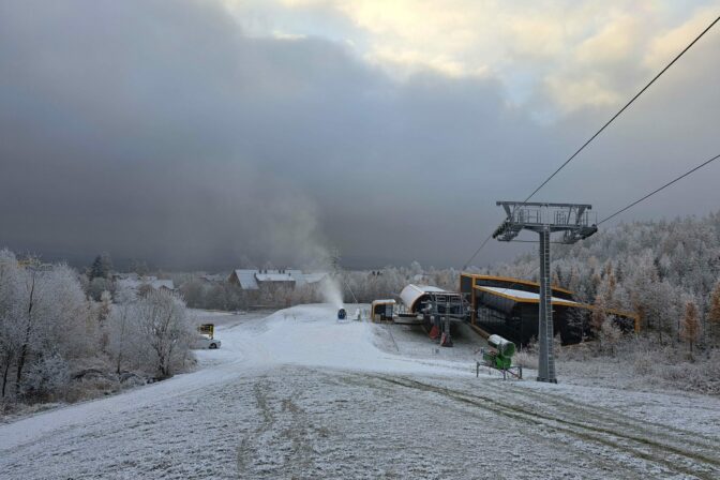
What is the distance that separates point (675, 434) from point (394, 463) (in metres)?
8.37

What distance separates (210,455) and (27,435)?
1407 cm

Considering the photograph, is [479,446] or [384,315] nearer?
[479,446]

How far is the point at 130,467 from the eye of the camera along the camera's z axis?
10.7 m

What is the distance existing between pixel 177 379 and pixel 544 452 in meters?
30.2

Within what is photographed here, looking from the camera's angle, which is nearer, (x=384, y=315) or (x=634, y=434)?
(x=634, y=434)

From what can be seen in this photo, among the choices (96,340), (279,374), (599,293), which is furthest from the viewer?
(599,293)

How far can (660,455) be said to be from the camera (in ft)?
33.5

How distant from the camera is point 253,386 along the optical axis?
69.0 ft

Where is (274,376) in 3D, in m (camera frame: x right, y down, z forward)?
(-4.71, 7.55, 24.14)

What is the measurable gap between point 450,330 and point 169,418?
60.0m

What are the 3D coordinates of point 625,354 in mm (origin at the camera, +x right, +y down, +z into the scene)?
(33310, 14333, 54844)

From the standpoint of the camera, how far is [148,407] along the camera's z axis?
19406mm

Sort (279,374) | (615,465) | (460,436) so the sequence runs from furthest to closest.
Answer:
(279,374) > (460,436) > (615,465)

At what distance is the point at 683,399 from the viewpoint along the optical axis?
18.5m

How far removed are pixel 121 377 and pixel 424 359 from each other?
94.5ft

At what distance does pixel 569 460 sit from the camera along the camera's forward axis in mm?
10039

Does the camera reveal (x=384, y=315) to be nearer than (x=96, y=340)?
No

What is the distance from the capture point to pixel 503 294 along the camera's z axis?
64.6 meters

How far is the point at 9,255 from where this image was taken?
157ft

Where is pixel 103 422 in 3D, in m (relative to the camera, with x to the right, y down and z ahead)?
(-10.52, 7.49, 17.91)

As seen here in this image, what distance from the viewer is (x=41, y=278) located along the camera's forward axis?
4206cm

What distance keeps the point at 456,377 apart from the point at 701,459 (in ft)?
52.5
